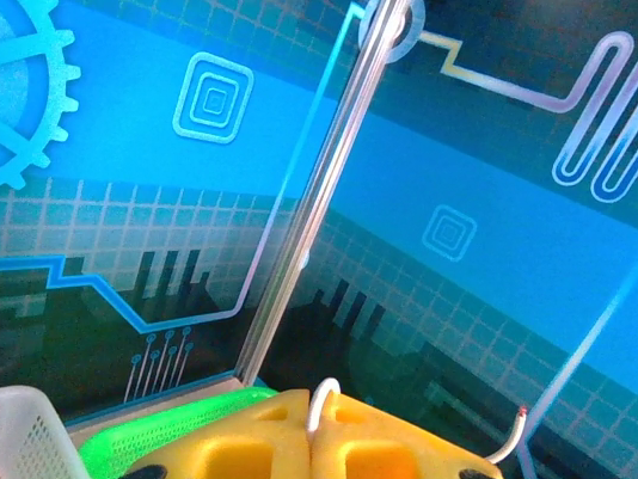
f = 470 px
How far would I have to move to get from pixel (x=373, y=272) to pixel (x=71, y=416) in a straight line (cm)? ~55.8cm
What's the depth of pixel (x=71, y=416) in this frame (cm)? It's roughly 72.8cm from the lens.
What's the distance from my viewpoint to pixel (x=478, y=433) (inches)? Roughly 28.9in.
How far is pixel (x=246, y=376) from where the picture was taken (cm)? Pixel (x=246, y=376) sits about 100.0cm away.
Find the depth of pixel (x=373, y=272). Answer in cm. I'd say 84.0cm.
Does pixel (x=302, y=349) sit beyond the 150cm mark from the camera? no
